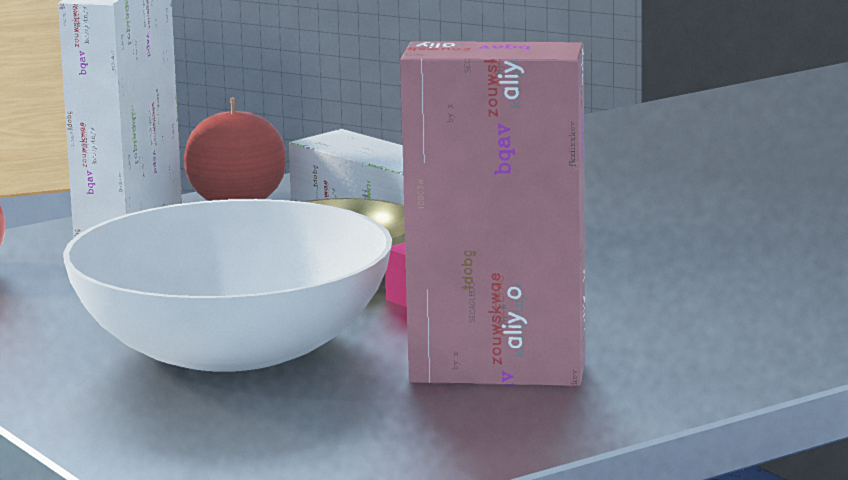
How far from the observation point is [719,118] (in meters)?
1.90

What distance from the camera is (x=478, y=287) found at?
1377 mm

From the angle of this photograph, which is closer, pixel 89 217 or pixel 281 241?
pixel 281 241

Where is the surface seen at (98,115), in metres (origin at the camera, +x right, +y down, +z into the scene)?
(-0.194, -0.074, 1.603)

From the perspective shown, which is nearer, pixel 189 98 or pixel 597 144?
pixel 597 144

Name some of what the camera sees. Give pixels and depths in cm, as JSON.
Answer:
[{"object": "box", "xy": [119, 107], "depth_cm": 159.7}]

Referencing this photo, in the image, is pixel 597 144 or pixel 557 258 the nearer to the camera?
pixel 557 258

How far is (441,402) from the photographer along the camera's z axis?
1.37 metres

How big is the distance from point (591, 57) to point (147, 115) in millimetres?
2646

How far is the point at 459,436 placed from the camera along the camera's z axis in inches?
52.15

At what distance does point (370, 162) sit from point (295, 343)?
0.29 m

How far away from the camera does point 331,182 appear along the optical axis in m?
1.69

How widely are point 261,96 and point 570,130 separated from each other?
3260 mm

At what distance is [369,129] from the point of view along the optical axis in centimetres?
449.0

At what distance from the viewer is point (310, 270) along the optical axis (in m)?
1.50

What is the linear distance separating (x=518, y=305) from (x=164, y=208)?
24.2 centimetres

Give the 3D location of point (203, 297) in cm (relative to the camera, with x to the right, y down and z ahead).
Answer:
(-11.1, 2.9, 135.8)

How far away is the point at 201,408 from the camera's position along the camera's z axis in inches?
53.94
